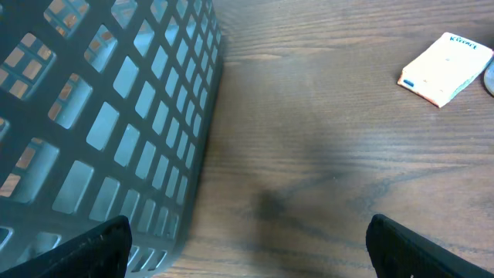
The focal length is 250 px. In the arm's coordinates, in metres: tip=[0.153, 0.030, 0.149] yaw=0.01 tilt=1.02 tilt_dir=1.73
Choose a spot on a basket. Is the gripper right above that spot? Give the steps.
Basket: pixel (110, 66)
Spot straight below the gripper: (289, 264)
Gap right in the image ≈ -0.073 m
Gap up in the image ≈ 0.085 m
Image right, in the arm's axes = (cos(yaw), sin(yaw)) = (cos(0.01), sin(0.01)) = (1.000, 0.010)
Image up, in the arm's axes = (-sin(yaw), cos(yaw)) = (-0.010, 1.000)
Move = gap right * image right + gap up * image up = -0.073 * (1.000, 0.010) + 0.085 * (-0.010, 1.000) = (-0.074, 0.084) m
Target = tip + move = (0.153, 0.030) + (-0.074, 0.084) = (0.079, 0.114) m
Distance to move = sqrt((-0.074)^2 + 0.084^2) = 0.112 m
Lined up (within 0.02 m)? 0.112 >= 0.02, so no
